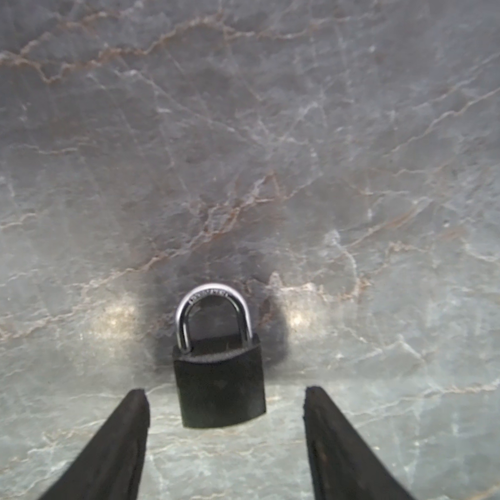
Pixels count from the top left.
depth reading for the padlock at column 220, row 376 (mm)	97
the padlock at column 220, row 376 long side (mm)	48
the padlock at column 220, row 376 span across (mm)	31
